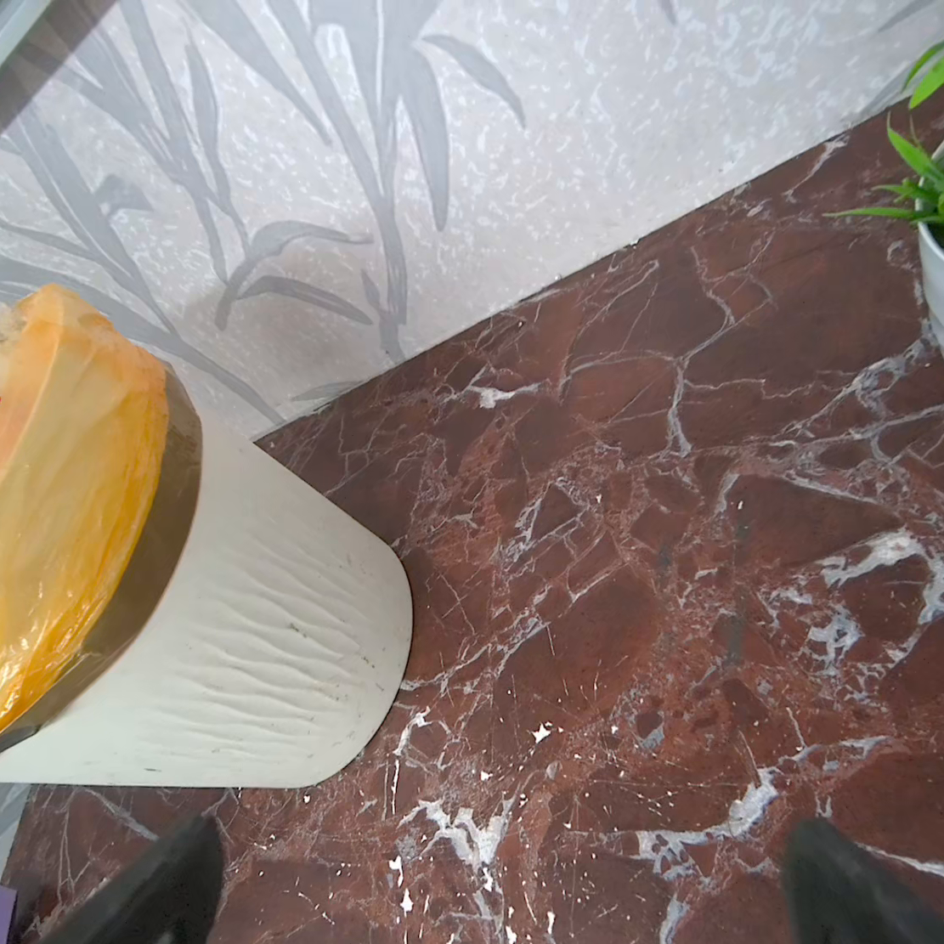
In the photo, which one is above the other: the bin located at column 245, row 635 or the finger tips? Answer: the bin located at column 245, row 635
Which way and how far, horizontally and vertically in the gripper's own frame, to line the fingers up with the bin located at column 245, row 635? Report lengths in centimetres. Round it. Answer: left: 15, down: 13
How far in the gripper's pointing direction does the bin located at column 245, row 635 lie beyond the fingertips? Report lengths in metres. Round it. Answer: 0.21
